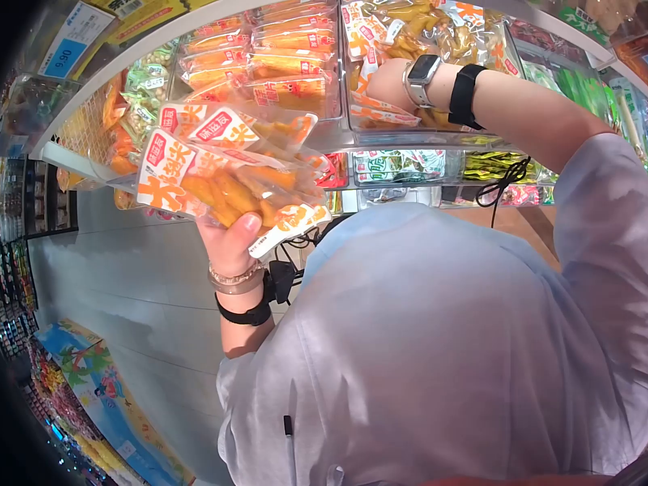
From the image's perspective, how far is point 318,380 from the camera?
179mm

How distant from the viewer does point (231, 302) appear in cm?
26.6

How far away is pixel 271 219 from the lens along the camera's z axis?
0.187 meters

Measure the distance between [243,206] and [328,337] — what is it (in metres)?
0.119

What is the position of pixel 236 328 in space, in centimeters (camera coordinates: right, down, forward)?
(-11.8, 11.3, 30.2)

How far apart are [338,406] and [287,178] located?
0.174 metres

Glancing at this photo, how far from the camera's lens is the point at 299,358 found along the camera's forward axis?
0.655 feet

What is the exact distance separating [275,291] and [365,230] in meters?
0.144

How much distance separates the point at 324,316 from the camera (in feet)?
0.668

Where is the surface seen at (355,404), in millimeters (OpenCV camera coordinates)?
(19, 117, 152)

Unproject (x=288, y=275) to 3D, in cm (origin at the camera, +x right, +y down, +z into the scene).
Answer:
(-4.5, 4.1, 31.3)

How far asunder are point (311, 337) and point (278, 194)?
120 mm

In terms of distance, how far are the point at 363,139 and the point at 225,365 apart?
0.392 metres

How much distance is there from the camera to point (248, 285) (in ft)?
0.847

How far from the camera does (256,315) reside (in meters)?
0.290

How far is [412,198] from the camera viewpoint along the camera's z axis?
0.893 meters

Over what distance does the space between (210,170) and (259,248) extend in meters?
0.089

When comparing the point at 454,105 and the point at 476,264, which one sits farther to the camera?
the point at 454,105

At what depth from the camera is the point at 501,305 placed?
127 mm
